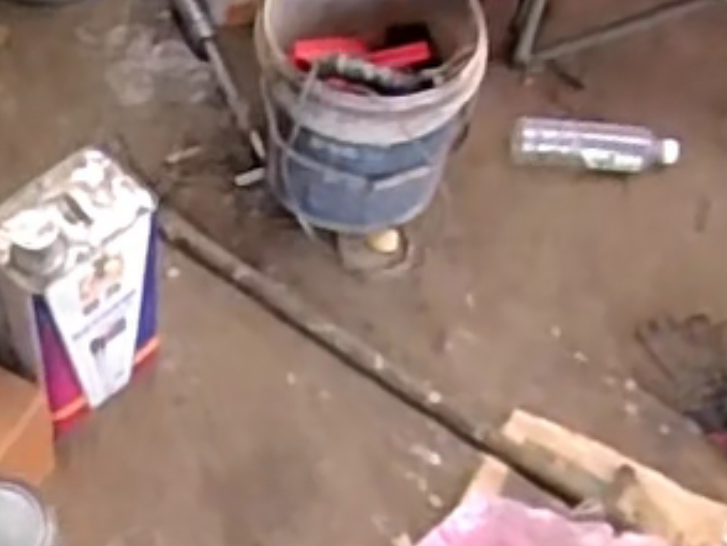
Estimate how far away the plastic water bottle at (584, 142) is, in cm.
171.4
